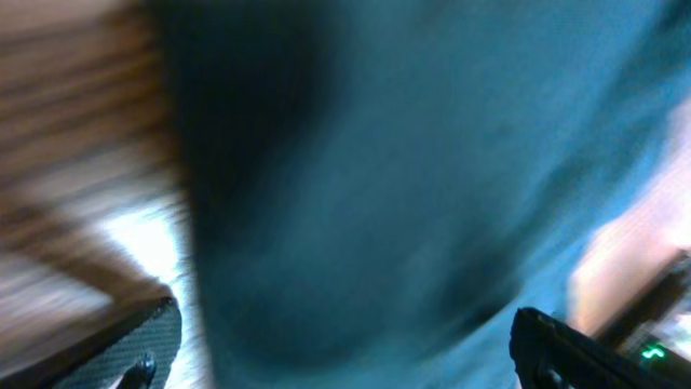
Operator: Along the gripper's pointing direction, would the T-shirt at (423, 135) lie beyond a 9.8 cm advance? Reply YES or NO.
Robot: NO
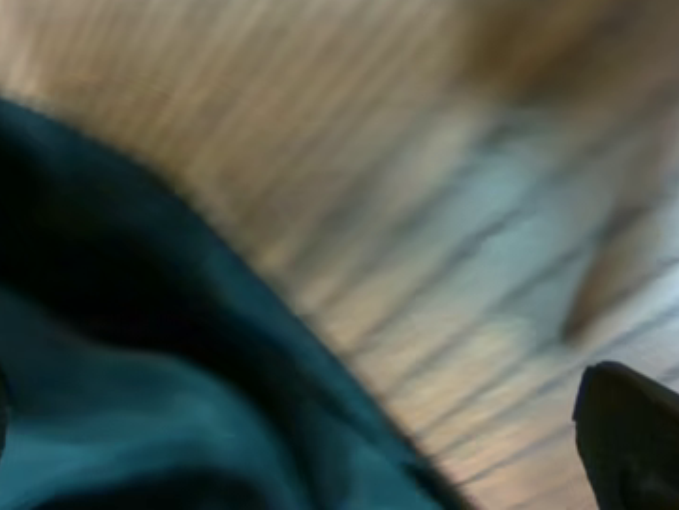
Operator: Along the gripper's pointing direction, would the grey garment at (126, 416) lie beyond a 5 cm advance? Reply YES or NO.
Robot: NO
